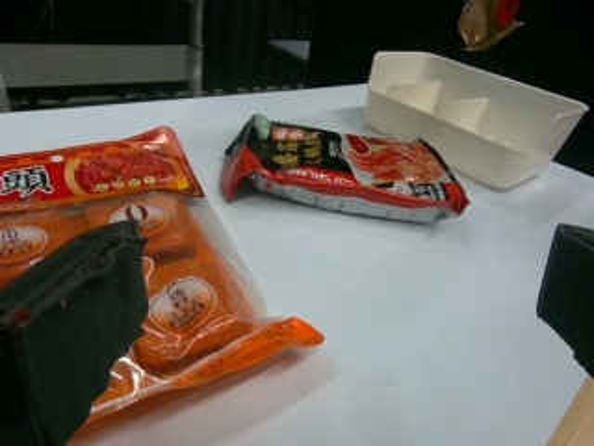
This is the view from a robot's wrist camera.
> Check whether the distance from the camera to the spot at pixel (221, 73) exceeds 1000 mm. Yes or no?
yes
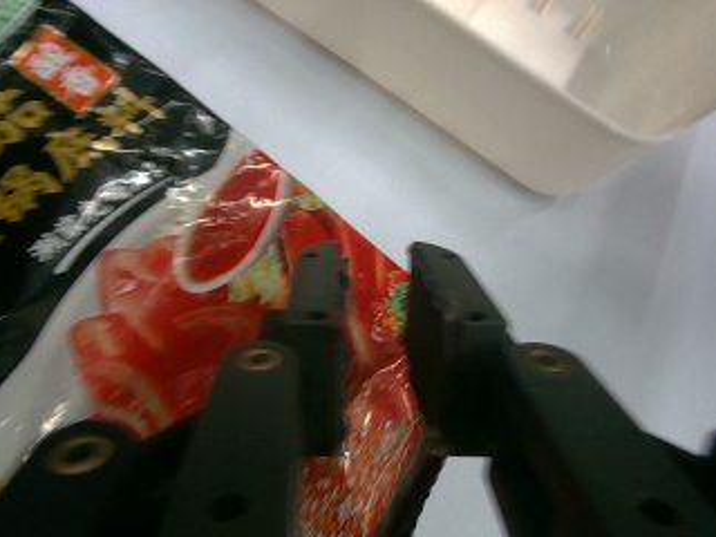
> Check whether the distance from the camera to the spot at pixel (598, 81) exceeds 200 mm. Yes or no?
yes
